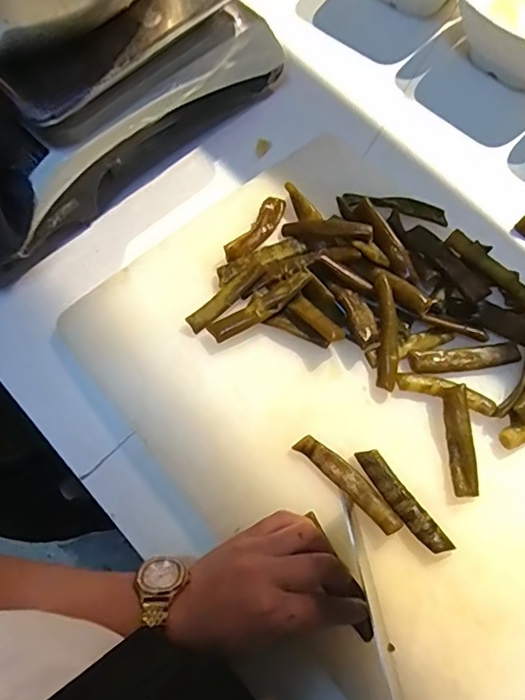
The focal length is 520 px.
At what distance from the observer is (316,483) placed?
0.381 meters

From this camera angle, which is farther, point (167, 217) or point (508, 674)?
point (167, 217)

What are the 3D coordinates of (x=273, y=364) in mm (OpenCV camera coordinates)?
(11, 12, 423)

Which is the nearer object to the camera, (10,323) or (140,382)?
(140,382)

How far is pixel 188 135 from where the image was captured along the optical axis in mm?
545

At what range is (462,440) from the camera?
0.375 meters

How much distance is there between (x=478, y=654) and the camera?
1.097ft

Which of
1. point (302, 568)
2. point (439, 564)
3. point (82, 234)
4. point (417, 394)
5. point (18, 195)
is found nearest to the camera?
point (302, 568)

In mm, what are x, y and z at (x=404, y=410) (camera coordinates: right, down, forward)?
(114, 49, 403)

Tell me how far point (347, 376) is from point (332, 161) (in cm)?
24.0

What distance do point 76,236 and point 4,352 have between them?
0.425 ft

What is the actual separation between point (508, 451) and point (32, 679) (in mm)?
339

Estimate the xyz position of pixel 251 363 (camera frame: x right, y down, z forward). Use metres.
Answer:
(-0.007, 0.012, 0.424)

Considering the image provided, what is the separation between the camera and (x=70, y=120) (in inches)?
17.69

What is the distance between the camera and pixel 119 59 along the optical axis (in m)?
0.458

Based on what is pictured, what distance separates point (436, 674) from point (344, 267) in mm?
315

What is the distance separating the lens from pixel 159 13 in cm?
48.3

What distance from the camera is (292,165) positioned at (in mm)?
524

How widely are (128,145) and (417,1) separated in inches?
15.24

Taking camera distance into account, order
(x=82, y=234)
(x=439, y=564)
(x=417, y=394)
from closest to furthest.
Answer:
(x=439, y=564) < (x=417, y=394) < (x=82, y=234)

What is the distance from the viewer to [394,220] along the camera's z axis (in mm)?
470

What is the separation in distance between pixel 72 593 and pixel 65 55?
404 mm

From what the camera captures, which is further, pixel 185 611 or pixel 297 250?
pixel 297 250
